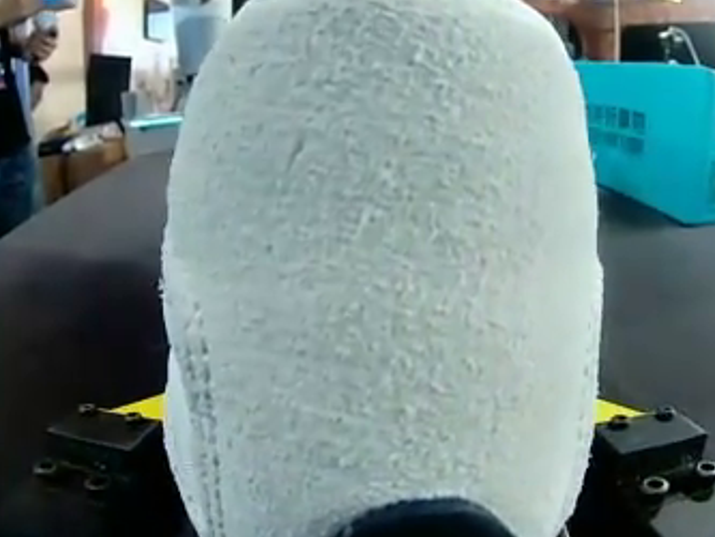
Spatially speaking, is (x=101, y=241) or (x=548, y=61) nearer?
(x=548, y=61)

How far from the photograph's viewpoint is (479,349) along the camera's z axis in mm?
48

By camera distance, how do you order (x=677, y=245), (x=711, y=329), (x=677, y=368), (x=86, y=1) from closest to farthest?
(x=677, y=368) → (x=711, y=329) → (x=677, y=245) → (x=86, y=1)

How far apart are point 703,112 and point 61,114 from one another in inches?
167.08

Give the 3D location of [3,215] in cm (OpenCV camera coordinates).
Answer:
(-92.9, -10.8, 90.9)

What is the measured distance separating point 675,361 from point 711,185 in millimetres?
246

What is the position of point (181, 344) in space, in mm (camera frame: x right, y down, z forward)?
(-22, 10, 53)

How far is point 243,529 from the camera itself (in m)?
0.051

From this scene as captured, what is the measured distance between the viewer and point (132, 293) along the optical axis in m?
0.255

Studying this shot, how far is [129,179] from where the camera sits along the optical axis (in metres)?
0.556

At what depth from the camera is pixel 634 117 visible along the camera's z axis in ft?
1.215

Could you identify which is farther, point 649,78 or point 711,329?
point 649,78

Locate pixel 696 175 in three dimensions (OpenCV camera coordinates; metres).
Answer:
(0.294, -0.074, 0.306)

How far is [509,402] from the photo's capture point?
0.049 m

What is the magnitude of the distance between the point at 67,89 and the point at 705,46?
23.008 ft

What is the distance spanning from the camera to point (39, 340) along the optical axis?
0.200 meters

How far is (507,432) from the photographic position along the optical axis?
0.161ft

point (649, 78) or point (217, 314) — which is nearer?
point (217, 314)

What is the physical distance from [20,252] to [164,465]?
0.350 m

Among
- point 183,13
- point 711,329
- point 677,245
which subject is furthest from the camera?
point 183,13

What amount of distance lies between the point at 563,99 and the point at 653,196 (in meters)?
0.404

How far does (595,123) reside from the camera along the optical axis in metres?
0.441

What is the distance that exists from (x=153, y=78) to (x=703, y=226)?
5.187m
